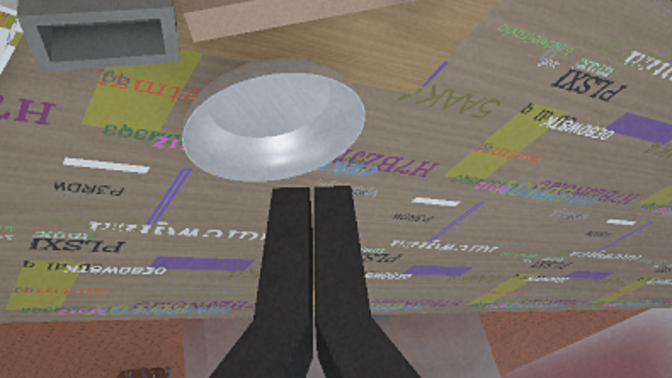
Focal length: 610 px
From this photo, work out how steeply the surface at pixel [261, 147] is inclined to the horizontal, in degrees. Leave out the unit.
38
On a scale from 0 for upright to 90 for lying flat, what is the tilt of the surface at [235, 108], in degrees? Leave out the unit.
90
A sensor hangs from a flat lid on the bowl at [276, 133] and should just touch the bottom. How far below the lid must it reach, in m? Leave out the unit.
0.03
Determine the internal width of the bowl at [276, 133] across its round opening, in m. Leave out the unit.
0.14
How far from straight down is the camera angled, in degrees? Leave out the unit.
62
